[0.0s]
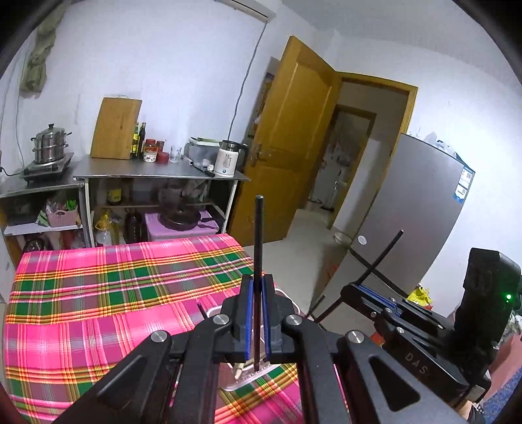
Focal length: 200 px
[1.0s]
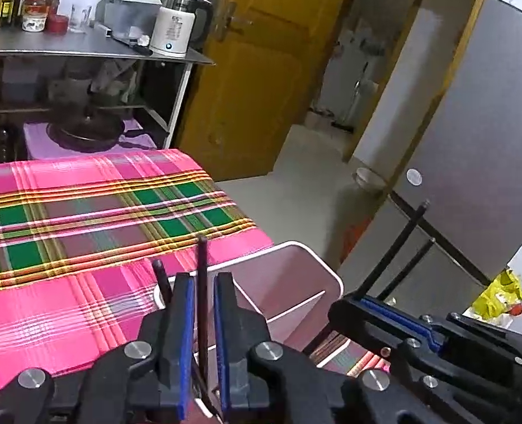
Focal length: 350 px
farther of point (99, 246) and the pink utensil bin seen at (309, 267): point (99, 246)
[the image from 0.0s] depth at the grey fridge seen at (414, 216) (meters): 0.81
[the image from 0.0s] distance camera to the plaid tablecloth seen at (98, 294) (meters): 0.33
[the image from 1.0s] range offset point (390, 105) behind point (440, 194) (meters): 1.77
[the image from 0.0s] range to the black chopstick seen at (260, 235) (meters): 0.11
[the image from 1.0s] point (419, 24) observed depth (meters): 2.38
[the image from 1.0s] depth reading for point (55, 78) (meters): 1.20
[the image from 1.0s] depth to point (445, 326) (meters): 0.16
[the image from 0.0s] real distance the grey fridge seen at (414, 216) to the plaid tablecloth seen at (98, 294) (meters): 1.29
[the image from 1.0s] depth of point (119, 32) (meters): 1.18
